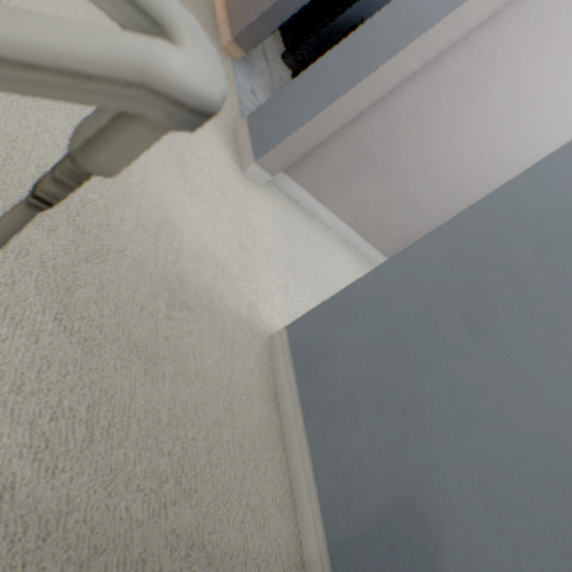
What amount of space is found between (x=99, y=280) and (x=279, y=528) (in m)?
0.79

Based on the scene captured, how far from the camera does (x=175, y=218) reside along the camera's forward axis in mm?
1899

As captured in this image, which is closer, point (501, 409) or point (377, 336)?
point (501, 409)

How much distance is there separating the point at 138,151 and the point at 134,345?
98 cm

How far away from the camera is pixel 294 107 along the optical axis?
246 centimetres

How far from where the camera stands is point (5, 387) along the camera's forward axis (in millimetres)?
1153

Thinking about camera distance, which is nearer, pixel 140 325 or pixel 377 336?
pixel 140 325

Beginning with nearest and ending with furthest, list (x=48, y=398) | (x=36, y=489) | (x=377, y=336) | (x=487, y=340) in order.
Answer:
(x=36, y=489)
(x=48, y=398)
(x=487, y=340)
(x=377, y=336)

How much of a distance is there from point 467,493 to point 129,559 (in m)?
0.73

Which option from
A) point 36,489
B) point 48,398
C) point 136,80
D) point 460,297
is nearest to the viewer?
point 136,80

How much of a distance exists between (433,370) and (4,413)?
0.96m

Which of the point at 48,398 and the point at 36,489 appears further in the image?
the point at 48,398

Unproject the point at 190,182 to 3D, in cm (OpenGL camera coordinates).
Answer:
(-34, 39, -211)

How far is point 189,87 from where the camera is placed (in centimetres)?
44

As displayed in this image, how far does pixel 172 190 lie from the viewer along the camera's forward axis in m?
1.97

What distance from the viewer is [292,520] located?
1.55 m

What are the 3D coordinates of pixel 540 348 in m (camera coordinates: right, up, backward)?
(0.63, -0.16, -1.27)

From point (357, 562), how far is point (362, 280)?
2.61 feet

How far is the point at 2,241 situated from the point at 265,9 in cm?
293

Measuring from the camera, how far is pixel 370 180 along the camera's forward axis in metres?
2.82

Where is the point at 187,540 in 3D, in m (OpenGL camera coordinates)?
(-0.20, -0.54, -1.27)

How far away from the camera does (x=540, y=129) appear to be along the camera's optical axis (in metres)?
2.69

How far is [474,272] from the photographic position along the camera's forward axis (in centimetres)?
148
